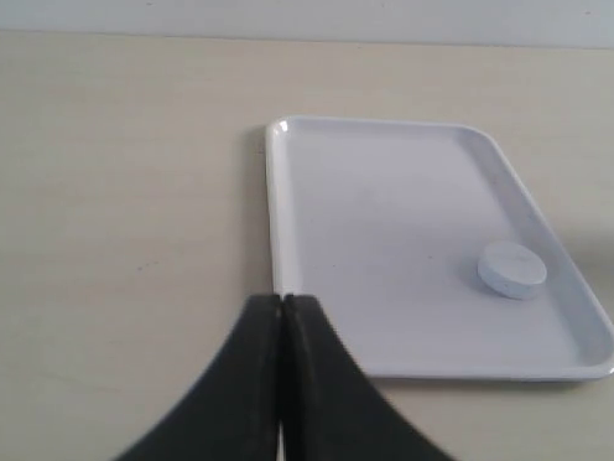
The cap located at (x=513, y=268) is how far from the camera? (in cm) Round it.
=> 38 cm
What depth would a depth sensor at the camera report for the point at (x=324, y=340)? (in cm) Round it.
=> 10 cm
From where this photo was taken, how far away is the point at (x=359, y=381)? (in cm) Round it.
=> 9 cm
Please give distance of the cap located at (x=513, y=268) from the point at (x=324, y=340). (in cm) Round it.
=> 31 cm
